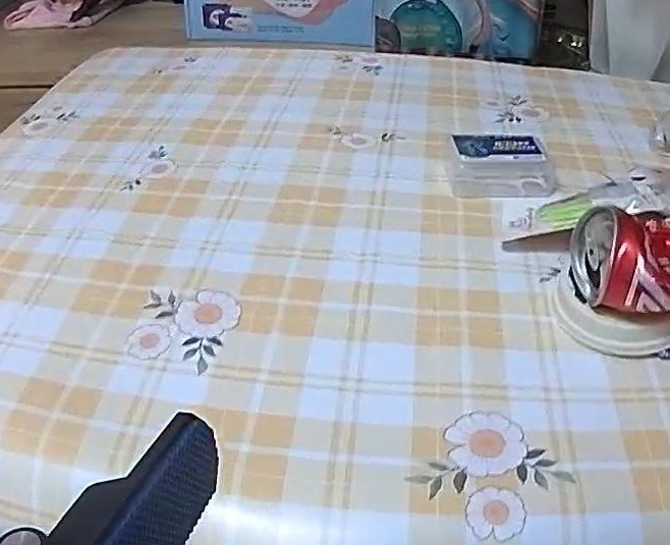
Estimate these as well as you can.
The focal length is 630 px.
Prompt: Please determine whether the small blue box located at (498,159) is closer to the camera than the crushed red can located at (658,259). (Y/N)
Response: N

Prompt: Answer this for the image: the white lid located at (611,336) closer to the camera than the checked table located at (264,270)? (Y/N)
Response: Y

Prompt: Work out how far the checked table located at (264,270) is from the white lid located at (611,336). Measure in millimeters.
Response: Around 210 millimeters.

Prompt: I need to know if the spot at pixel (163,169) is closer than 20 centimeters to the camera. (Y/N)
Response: N

